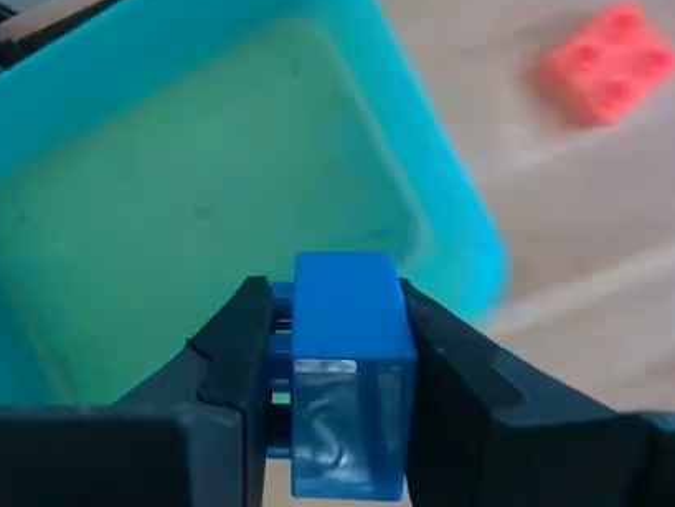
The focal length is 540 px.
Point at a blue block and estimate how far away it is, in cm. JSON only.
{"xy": [350, 334], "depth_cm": 8.0}
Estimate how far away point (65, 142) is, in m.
0.216
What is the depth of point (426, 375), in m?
0.077
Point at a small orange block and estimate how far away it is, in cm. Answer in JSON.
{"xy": [614, 63], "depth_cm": 18.6}
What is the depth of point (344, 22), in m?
0.203
